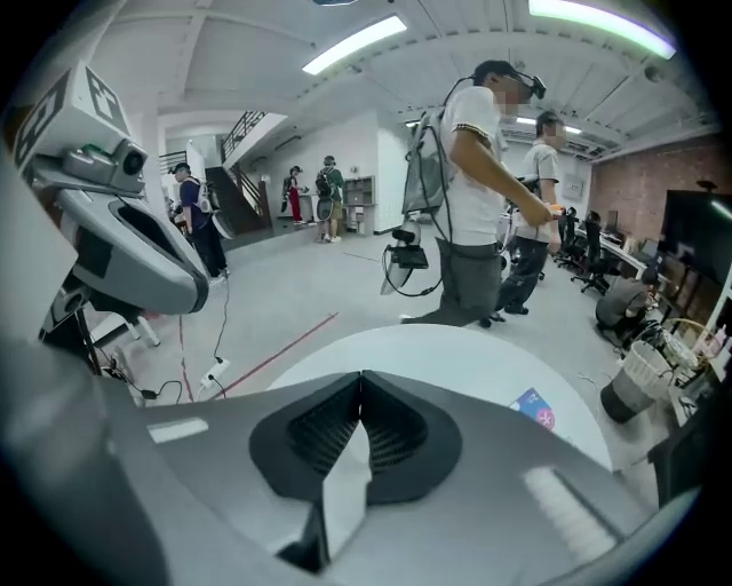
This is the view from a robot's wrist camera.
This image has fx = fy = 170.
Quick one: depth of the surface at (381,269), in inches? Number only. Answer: 81.6
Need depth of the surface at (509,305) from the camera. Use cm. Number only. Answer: 125.5
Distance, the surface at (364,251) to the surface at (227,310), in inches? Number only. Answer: 78.2
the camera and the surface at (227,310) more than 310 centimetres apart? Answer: no
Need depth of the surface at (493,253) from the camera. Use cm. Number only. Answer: 56.7
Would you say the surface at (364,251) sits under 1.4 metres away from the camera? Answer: no
